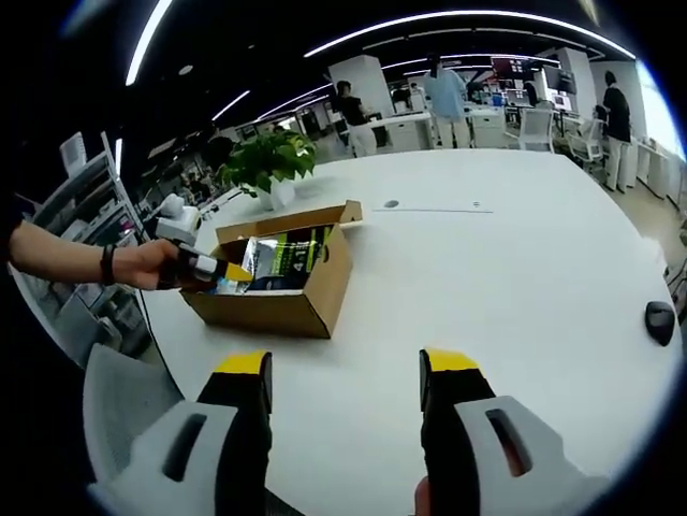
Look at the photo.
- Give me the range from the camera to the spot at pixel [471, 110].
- 85.7 inches.
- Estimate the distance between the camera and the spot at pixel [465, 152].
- 30.5 inches.
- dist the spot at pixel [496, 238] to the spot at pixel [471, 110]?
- 116.8 inches.
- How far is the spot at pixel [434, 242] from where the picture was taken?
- 15.3 inches.
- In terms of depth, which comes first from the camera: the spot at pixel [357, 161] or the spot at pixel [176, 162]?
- The spot at pixel [357, 161].
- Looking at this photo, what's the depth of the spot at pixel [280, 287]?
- 12.5 inches.
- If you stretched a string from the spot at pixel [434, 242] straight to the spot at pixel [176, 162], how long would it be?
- 257.7 inches.
